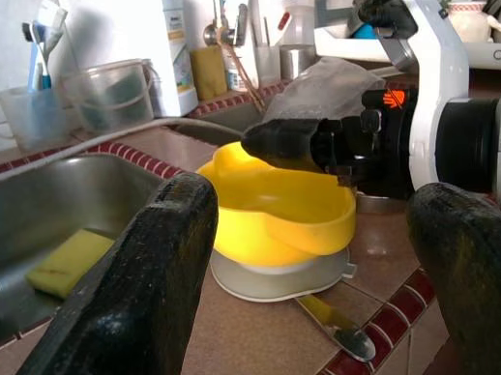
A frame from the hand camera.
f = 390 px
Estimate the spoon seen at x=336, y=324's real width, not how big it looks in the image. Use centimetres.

1.4 cm

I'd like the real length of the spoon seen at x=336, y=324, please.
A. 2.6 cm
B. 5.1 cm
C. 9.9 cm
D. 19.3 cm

B.

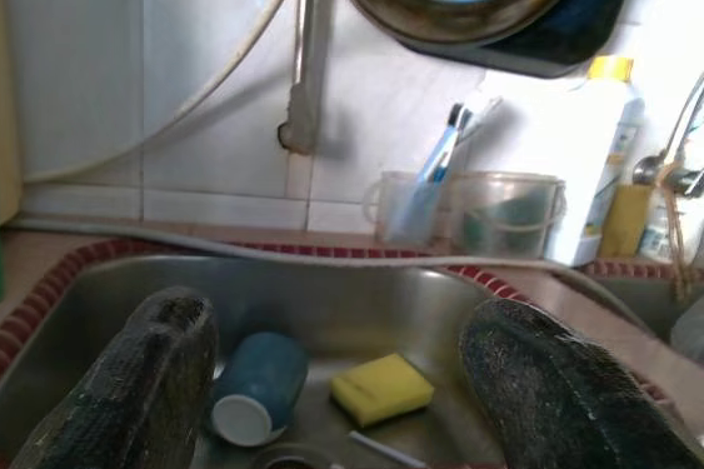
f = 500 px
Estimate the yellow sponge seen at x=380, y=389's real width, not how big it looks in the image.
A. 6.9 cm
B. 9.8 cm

B.

